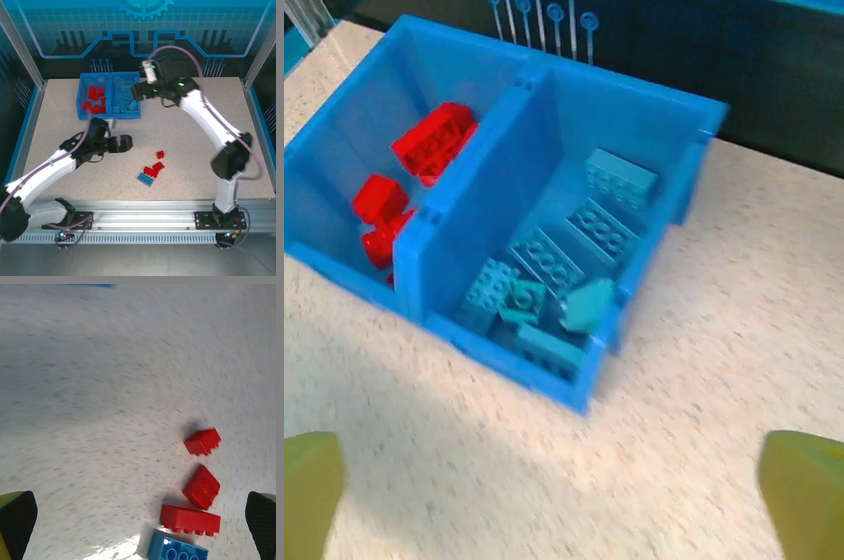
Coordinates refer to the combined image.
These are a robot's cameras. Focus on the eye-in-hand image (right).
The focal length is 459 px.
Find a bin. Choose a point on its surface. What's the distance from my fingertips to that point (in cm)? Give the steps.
Where the fingertips would meet: at (550, 454), depth ≈ 9.3 cm
Bin: at (635, 117), depth ≈ 37.0 cm
Forward = object depth − fingertip depth = 37.0 − 9.3 = 27.7 cm
Right of the fingertips ≈ 7.3 cm
Down from the fingertips ≈ -17.1 cm
Straight-line distance = √(forward² + right² + down²) = √(27.7² + 7.3² + (-17.1)²) = 33.4 cm
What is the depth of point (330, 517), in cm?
8.9
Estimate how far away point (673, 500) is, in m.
0.33
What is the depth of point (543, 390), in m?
0.32
